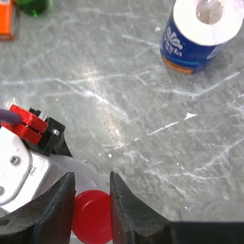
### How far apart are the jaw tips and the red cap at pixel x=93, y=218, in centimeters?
2.3 cm.

